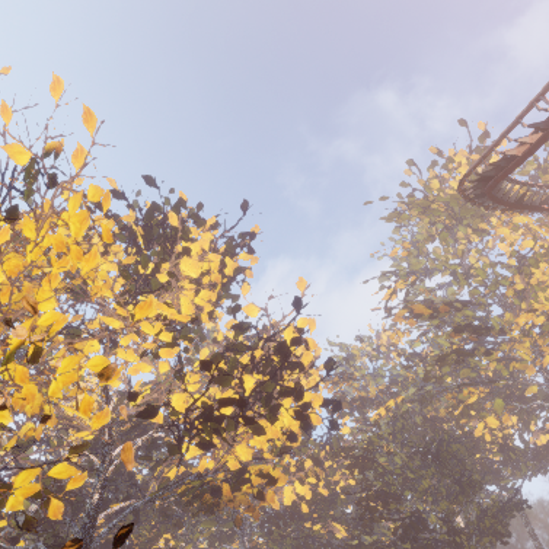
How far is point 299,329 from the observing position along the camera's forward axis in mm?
25477

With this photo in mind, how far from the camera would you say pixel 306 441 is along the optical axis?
4347 cm

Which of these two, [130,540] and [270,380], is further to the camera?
[130,540]

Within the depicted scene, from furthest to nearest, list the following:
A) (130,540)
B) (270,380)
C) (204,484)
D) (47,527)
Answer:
1. (130,540)
2. (47,527)
3. (204,484)
4. (270,380)

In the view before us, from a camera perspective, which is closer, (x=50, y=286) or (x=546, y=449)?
(x=50, y=286)

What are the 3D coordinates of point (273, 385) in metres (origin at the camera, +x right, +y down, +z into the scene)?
(0.04, 5.59, 24.58)

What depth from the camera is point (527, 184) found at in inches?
1030

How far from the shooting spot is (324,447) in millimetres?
48587

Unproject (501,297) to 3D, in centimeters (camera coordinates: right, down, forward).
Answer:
(2381, 236, 4726)

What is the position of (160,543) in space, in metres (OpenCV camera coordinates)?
(-9.48, 22.88, 43.05)

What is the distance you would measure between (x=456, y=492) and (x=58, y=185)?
36200 mm

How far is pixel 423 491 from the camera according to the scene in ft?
128

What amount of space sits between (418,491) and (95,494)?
24.9 m

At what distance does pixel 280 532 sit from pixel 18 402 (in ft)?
136

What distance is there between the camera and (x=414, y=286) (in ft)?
159

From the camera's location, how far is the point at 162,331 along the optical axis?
20195mm

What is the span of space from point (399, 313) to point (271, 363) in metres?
17.4

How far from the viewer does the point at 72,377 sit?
9.65 metres

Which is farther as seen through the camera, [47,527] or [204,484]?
[47,527]

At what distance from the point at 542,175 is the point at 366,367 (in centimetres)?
3844

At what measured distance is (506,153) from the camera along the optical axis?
1843cm

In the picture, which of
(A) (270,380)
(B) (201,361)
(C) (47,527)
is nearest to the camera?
(B) (201,361)

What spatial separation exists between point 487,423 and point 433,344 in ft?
36.4
